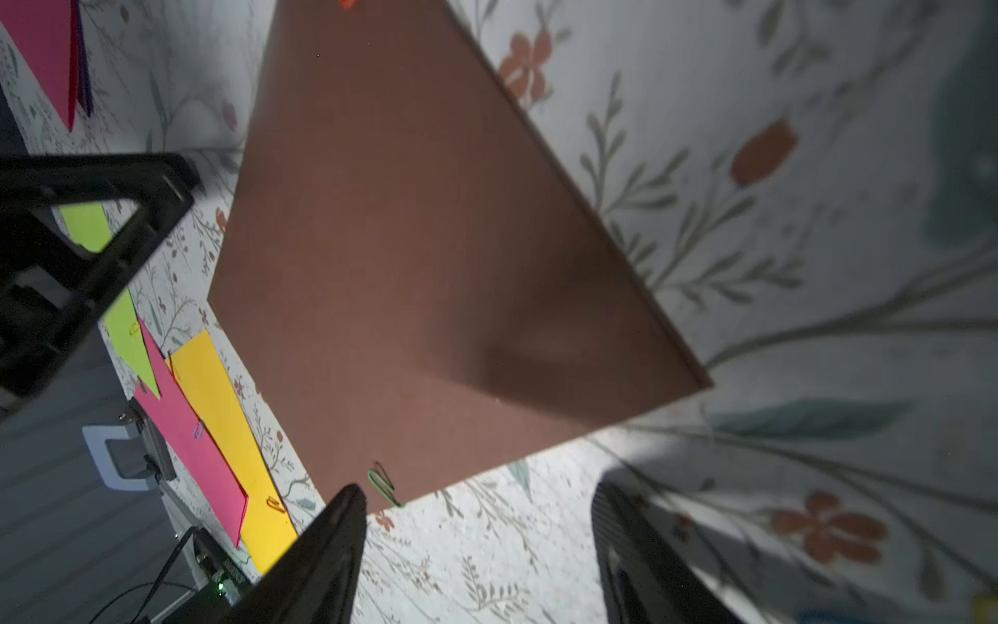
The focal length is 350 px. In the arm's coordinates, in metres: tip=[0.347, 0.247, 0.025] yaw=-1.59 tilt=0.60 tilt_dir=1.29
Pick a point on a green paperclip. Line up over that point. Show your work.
Green paperclip: at (376, 477)
Spot straight below the gripper: (517, 464)
Error right in the image ≈ -0.072 m
Error up in the image ≈ -0.043 m
Image right, in the arm's axes = (cos(yaw), sin(yaw)) = (cos(-1.59), sin(-1.59)) = (-0.019, -1.000)
Image up, in the arm's axes = (-sin(yaw), cos(yaw)) = (1.000, -0.019)
Move = error right × image right + error up × image up = -0.072 × (-0.019, -1.000) + (-0.043) × (1.000, -0.019) = (-0.042, 0.073) m
Goal = tip + move = (0.347, 0.247) + (-0.042, 0.073) = (0.305, 0.320) m
Length of the move = √((-0.042)² + 0.073²) = 0.084 m
Lined up before the move (within 0.02 m)? 0.084 ≥ 0.02, so no
